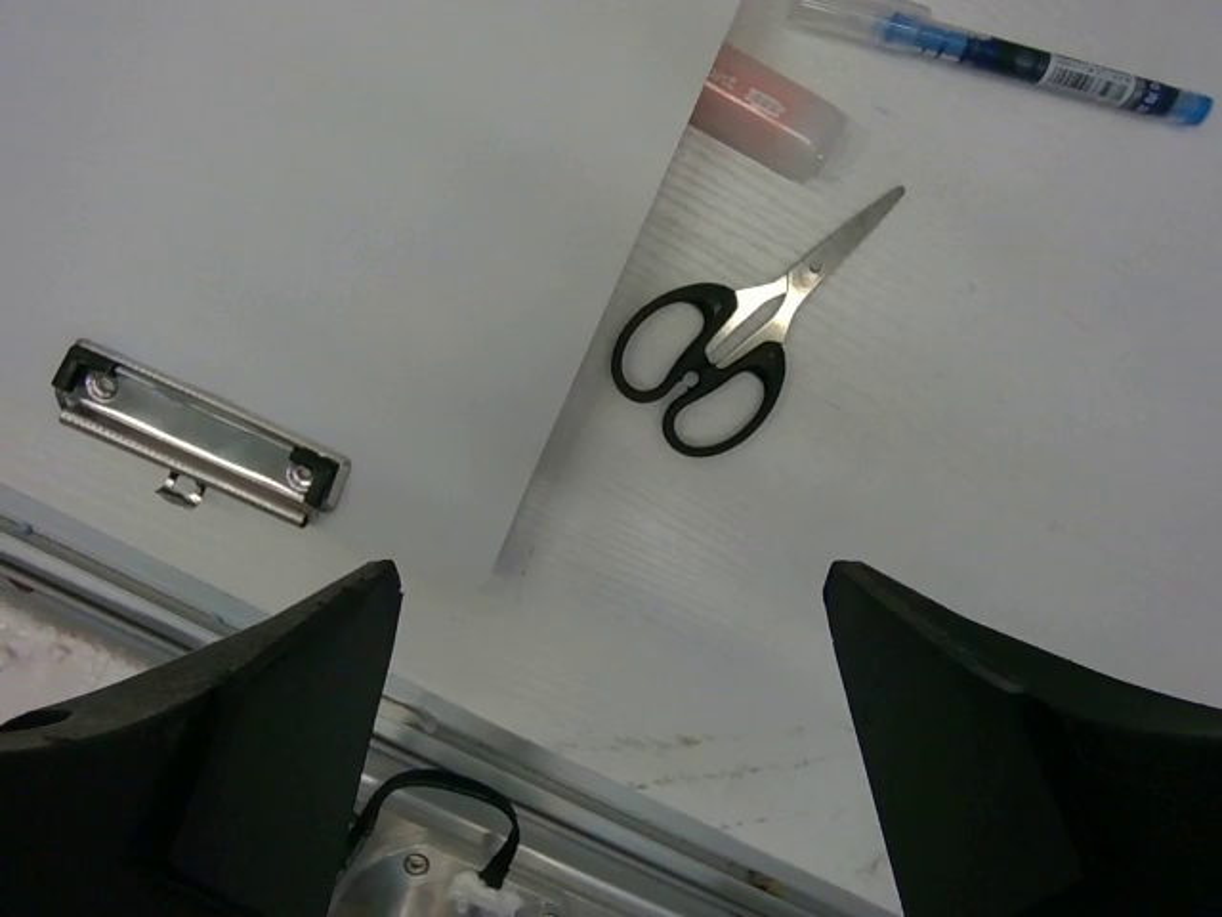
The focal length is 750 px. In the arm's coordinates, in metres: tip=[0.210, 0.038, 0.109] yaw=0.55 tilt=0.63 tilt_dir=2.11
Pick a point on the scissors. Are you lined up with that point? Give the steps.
Scissors: at (716, 362)
Spot straight below the gripper: (610, 454)
Error right in the image: about 0.037 m
Error up in the image: about 0.034 m
Image right, in the arm's axes = (cos(yaw), sin(yaw)) = (cos(0.55), sin(0.55)) = (0.853, 0.523)
Image up, in the arm's axes = (-sin(yaw), cos(yaw)) = (-0.523, 0.853)
Move = error right * image right + error up * image up = 0.037 * (0.853, 0.523) + 0.034 * (-0.523, 0.853) = (0.014, 0.048) m
Goal = tip + move = (0.210, 0.038) + (0.014, 0.048) = (0.224, 0.086) m
Distance to move = sqrt(0.014^2 + 0.048^2) = 0.050 m
Lined up (within 0.02 m)? 0.050 >= 0.02, so no
